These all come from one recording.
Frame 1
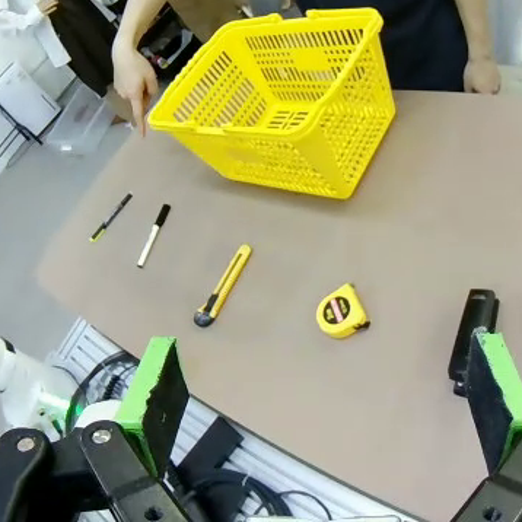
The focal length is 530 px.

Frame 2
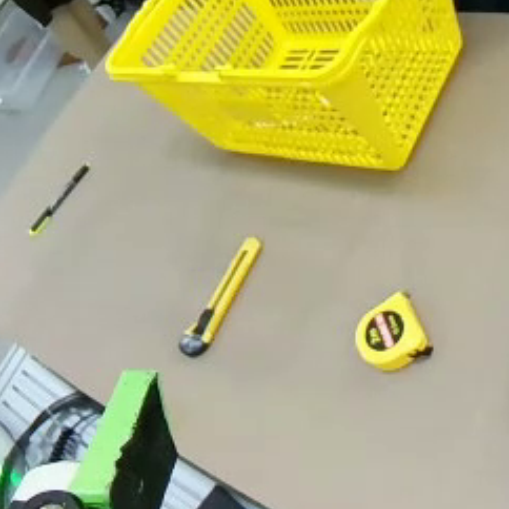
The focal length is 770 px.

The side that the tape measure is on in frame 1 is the right.
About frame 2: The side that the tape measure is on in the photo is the right.
